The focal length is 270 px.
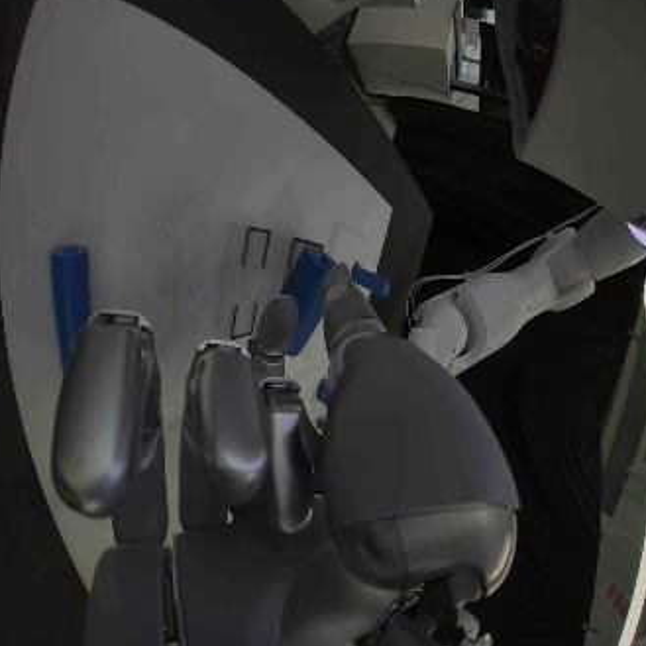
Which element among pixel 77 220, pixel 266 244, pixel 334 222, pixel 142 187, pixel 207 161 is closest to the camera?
pixel 77 220

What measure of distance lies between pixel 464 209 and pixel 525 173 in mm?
378

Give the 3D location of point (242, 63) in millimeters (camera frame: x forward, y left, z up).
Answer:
(113, 41, 112)

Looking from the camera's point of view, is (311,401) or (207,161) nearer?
(207,161)

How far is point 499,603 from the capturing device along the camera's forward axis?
603mm

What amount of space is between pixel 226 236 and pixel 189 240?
2.5cm

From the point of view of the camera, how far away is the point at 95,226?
0.261 ft

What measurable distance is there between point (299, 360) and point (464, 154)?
1433 mm

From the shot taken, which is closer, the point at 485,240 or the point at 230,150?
the point at 230,150

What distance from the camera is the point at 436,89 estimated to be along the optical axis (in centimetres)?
116.7

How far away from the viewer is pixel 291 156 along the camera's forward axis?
0.169 meters

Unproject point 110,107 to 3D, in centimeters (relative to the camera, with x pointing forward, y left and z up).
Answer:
(7.0, 8.0, 6.9)

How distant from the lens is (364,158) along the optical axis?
0.259 m

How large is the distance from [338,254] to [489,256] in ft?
3.912

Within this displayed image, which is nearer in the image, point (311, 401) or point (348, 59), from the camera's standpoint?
point (311, 401)

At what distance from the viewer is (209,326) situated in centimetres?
15.1

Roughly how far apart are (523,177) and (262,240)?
59.86 inches

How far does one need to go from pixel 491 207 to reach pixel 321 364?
4.354 ft

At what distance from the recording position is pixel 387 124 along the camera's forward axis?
1342 millimetres

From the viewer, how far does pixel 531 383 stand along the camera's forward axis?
990mm

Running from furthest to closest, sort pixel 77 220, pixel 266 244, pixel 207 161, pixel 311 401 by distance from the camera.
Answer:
pixel 311 401 > pixel 266 244 > pixel 207 161 > pixel 77 220

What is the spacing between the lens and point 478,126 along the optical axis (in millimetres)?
1142

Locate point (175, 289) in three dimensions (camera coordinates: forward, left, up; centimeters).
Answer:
(12.4, 7.6, 1.5)
